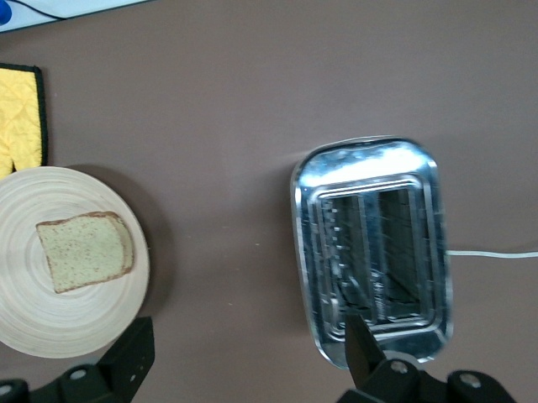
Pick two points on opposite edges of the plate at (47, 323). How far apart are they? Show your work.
True span ≈ 29.5 cm
Edge pixels: (74, 170), (74, 356)
Span in the image = 356 − 170 = 186 px
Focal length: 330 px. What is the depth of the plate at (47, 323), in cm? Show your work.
Depth = focal length × true span ÷ span in the image = 330 × 29.5 ÷ 186 = 52.3 cm
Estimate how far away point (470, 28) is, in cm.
48.5
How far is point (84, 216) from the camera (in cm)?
49.6
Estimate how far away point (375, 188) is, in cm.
32.8
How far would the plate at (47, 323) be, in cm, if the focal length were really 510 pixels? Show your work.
Depth = focal length × true span ÷ span in the image = 510 × 29.5 ÷ 186 = 80.9 cm
